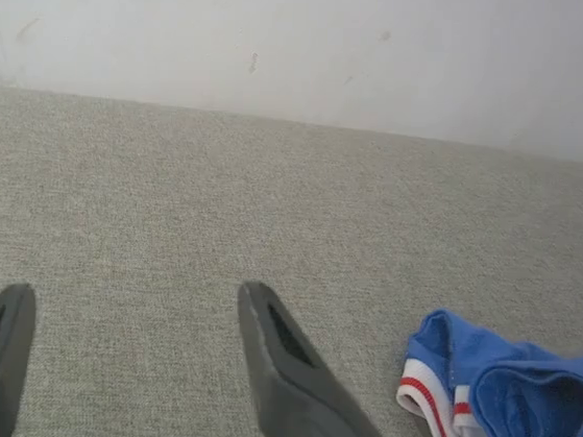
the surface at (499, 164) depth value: 46 centimetres
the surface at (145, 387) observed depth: 19 centimetres
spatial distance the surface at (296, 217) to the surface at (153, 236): 9 centimetres
